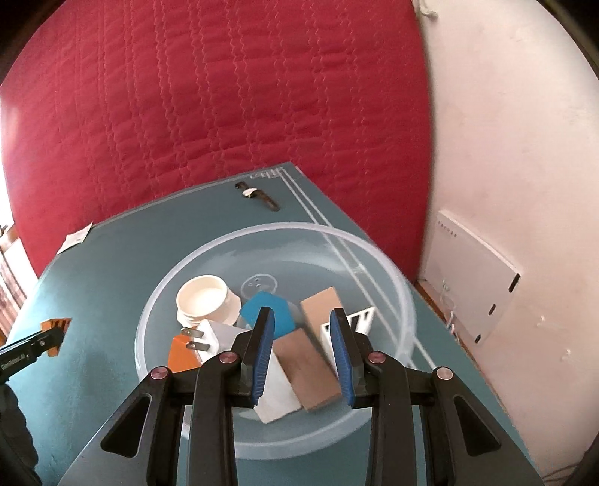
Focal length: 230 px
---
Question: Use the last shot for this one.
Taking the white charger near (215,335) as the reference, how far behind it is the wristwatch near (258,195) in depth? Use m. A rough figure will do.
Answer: ~0.26 metres

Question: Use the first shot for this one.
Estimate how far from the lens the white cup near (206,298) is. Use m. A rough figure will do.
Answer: ~0.19 metres

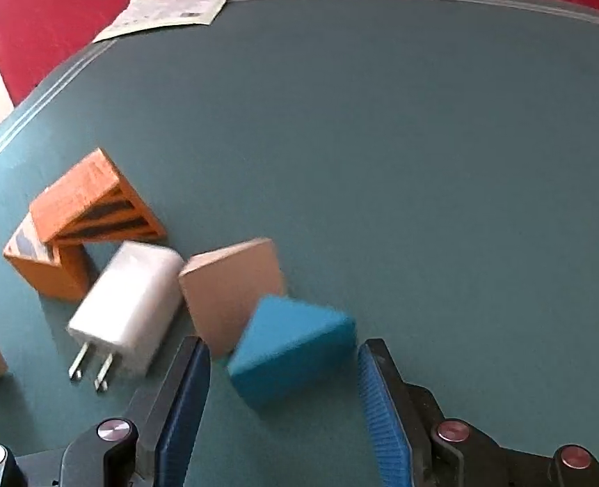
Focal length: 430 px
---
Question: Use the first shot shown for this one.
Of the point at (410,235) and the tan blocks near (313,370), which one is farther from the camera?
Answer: the point at (410,235)

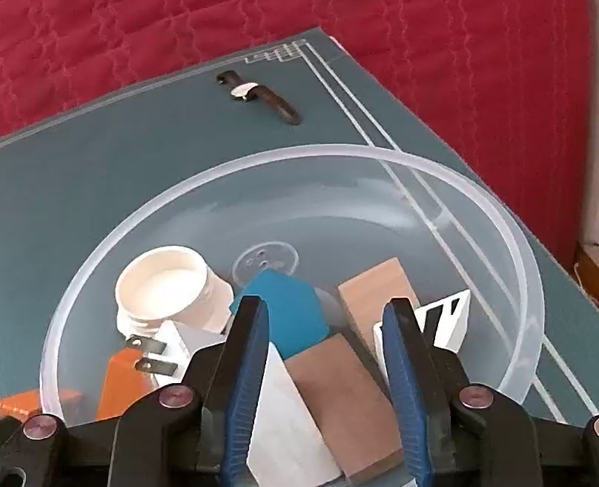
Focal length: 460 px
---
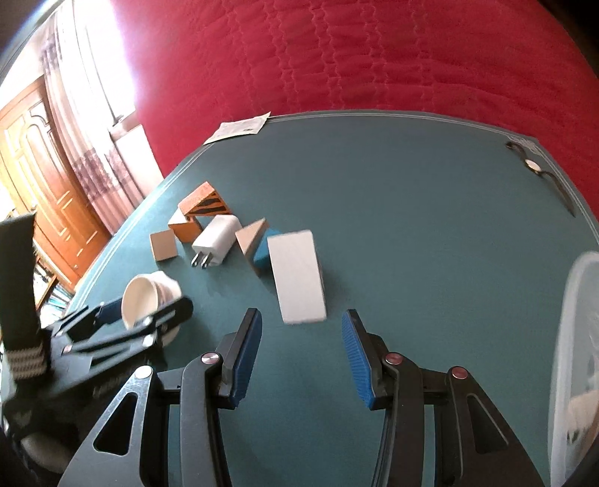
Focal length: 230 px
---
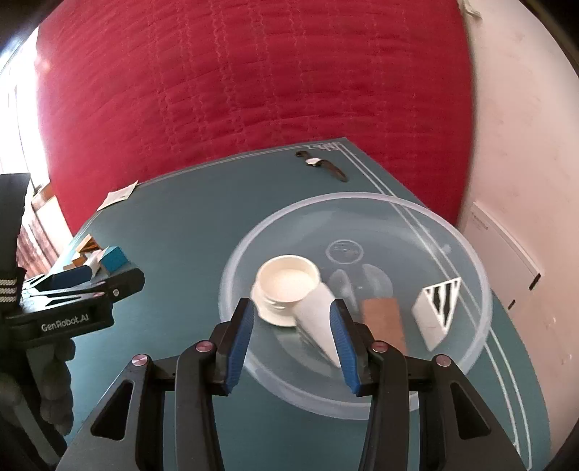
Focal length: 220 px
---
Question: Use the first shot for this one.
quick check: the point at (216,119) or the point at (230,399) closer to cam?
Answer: the point at (230,399)

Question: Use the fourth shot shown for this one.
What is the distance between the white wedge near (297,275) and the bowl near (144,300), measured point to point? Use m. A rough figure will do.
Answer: ~0.13 metres

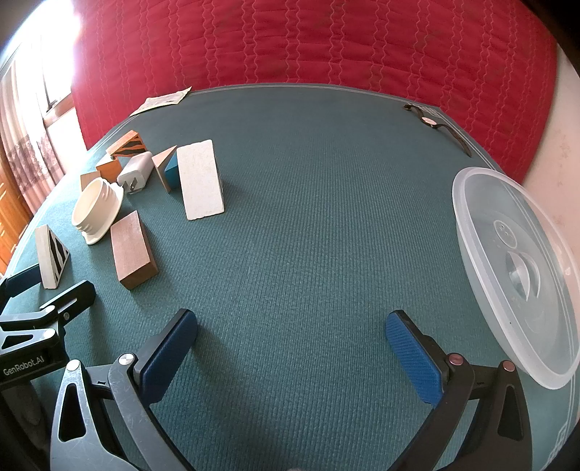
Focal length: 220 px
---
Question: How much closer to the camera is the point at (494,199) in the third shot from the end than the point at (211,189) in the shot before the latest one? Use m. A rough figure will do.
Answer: 0.23 metres

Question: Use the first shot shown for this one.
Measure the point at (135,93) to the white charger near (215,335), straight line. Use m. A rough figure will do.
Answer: ~0.66 metres

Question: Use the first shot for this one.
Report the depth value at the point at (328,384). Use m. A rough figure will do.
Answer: ~0.13 metres

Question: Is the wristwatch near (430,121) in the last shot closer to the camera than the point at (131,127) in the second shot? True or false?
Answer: false

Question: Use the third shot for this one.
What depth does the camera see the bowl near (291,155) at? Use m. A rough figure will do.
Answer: ~0.28 metres

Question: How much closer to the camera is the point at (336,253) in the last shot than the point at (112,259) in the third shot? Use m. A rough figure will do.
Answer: 0.11 metres

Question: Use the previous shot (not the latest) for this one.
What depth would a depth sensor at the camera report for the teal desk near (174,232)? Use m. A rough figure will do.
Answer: ~0.31 metres

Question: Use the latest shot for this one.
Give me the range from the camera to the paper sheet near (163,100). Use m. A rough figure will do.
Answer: ~0.39 metres

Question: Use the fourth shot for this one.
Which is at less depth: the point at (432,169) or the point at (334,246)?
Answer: the point at (334,246)

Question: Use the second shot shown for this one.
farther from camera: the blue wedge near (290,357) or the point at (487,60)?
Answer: the point at (487,60)

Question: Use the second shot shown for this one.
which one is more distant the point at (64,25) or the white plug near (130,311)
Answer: the point at (64,25)

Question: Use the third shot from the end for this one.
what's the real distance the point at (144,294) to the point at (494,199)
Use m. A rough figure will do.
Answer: ~0.36 metres

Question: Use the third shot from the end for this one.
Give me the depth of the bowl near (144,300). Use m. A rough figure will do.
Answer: ~0.16 metres

